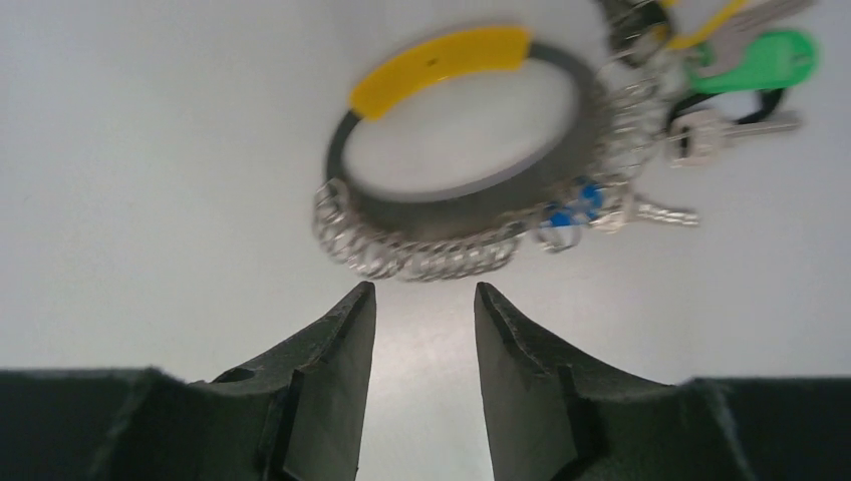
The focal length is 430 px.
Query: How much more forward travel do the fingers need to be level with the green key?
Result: about 0.082 m
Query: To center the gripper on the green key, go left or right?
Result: right
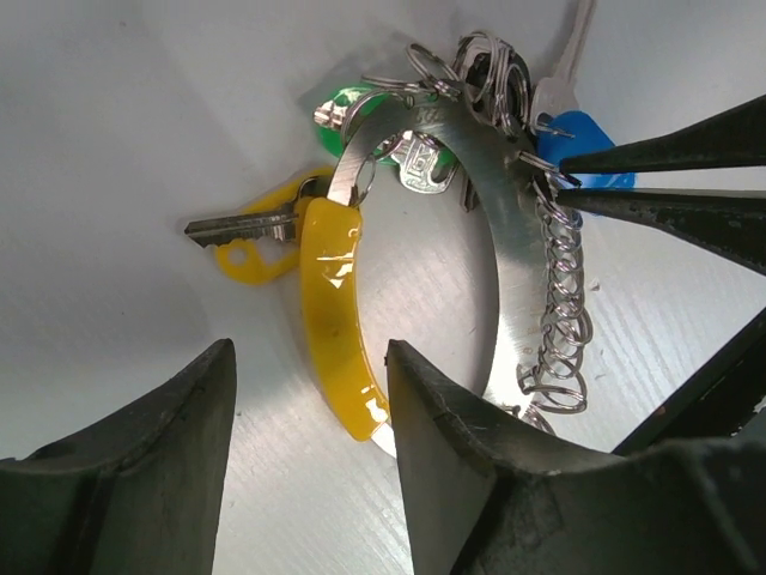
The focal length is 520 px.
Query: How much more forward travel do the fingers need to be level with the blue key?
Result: about 0.060 m
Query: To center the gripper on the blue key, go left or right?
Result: right
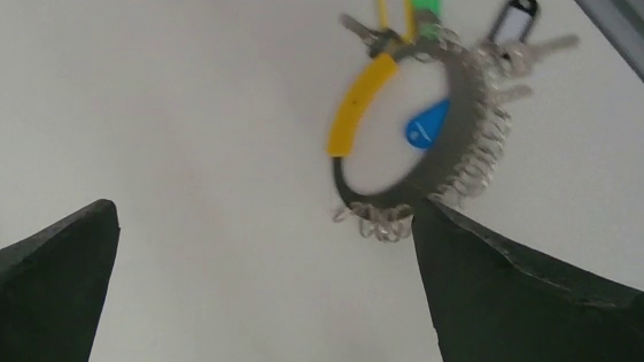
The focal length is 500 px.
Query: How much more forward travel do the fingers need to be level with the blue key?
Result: about 0.141 m
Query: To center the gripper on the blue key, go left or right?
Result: right
